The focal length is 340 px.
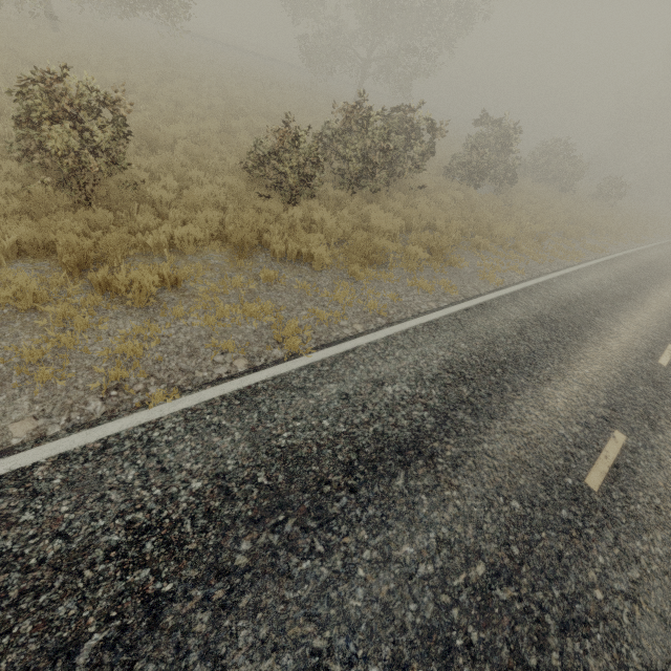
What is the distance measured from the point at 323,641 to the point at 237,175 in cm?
952

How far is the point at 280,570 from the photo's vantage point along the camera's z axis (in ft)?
9.51

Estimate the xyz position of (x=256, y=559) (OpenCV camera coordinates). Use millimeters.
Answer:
(-688, 1947, 2918)

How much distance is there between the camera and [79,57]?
13820mm

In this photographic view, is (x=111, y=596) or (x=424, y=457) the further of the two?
(x=424, y=457)

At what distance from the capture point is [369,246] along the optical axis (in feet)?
27.7

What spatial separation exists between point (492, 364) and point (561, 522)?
276cm

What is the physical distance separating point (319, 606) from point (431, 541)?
4.27 feet

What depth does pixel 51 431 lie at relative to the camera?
3.42 m

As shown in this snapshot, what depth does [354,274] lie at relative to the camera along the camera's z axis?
759 cm

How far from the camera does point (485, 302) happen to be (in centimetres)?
820

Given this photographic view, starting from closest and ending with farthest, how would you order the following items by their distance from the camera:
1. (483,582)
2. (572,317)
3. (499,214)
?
(483,582) → (572,317) → (499,214)

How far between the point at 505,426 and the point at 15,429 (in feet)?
19.7

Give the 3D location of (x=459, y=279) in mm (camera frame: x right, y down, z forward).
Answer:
(3408, -1539, 9203)

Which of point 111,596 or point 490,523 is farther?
point 490,523

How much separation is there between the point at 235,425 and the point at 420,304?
5053mm

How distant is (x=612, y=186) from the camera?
92.2ft

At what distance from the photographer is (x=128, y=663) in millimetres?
2275

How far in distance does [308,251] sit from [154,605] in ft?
20.7

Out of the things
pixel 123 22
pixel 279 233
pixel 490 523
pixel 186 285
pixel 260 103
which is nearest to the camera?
pixel 490 523

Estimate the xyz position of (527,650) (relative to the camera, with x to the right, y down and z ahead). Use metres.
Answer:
(1.70, 2.78, 2.96)

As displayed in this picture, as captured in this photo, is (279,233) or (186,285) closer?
(186,285)

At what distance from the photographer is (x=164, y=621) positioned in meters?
2.48
